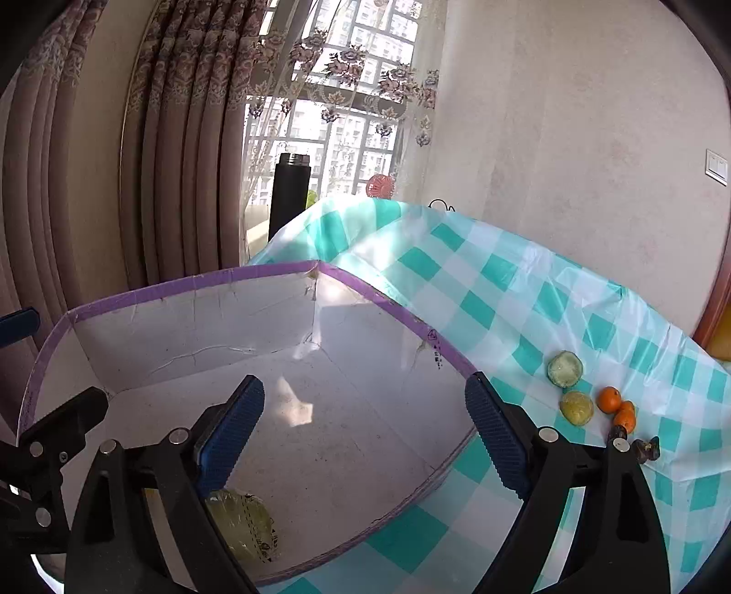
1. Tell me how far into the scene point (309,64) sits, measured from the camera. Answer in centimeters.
approximately 68 cm
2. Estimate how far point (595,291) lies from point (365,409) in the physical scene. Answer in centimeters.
approximately 43 cm
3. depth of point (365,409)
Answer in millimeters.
approximately 288 mm
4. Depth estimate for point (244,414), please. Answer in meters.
approximately 0.09 m
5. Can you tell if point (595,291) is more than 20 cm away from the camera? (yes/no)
yes
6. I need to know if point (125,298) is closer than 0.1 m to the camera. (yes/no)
no
